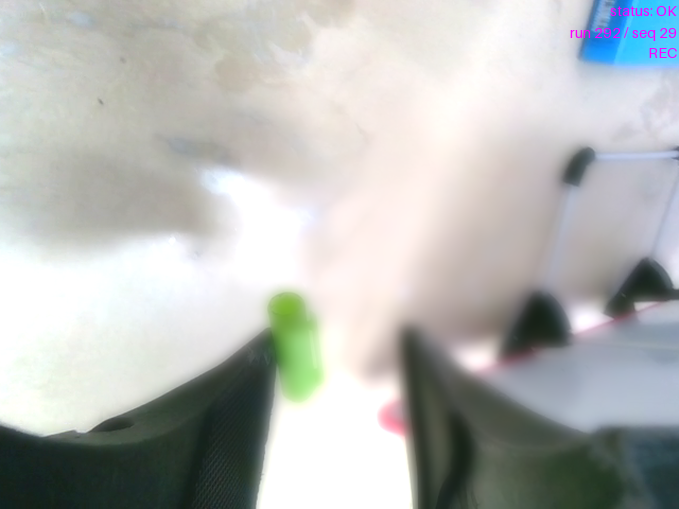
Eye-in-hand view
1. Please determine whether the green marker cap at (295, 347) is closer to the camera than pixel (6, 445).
No
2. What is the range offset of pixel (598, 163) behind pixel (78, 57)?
My estimate is 16.7 centimetres.
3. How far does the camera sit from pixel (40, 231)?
Roughly 14.6 centimetres.
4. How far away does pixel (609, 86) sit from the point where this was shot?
Pixel (609, 86) sits about 26.4 centimetres away.
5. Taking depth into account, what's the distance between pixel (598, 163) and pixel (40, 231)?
They're about 31.3 centimetres apart.
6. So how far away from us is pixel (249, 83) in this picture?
Roughly 15.7 centimetres.
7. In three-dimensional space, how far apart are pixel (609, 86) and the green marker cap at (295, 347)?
About 25.3 centimetres apart.
